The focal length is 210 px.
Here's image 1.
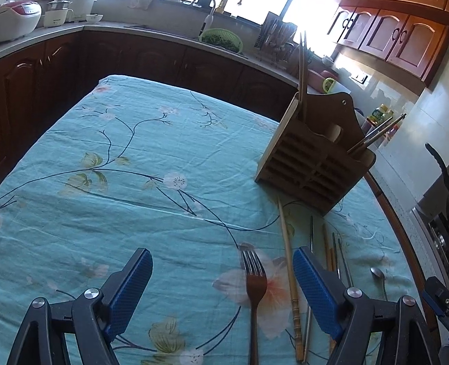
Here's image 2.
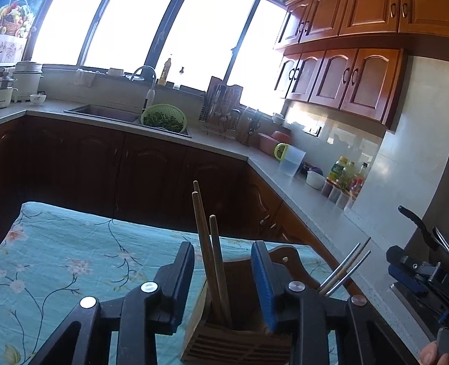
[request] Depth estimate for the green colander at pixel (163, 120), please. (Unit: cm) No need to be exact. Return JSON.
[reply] {"answer_cm": 138}
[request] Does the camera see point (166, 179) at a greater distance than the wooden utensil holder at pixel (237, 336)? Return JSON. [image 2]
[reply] {"answer": true}
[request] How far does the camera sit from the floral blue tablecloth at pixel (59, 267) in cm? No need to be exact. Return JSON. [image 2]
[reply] {"answer_cm": 26}
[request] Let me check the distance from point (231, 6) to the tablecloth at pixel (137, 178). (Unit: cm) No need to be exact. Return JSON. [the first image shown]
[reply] {"answer_cm": 194}
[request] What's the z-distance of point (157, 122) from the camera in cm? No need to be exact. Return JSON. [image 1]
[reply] {"answer_cm": 39}
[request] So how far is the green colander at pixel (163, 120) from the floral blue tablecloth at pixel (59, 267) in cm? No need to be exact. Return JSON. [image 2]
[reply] {"answer_cm": 126}
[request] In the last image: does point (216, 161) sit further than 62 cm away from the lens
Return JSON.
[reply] {"answer": true}
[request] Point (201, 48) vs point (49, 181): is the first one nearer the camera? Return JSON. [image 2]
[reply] {"answer": false}
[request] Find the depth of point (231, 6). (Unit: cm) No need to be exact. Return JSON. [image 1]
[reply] {"answer_cm": 145}
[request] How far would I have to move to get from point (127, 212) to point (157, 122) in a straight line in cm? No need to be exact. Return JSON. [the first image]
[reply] {"answer_cm": 21}
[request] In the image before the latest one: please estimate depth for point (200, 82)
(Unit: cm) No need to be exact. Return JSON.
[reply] {"answer_cm": 121}
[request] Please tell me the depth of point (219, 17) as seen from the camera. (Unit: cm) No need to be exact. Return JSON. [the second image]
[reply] {"answer_cm": 155}
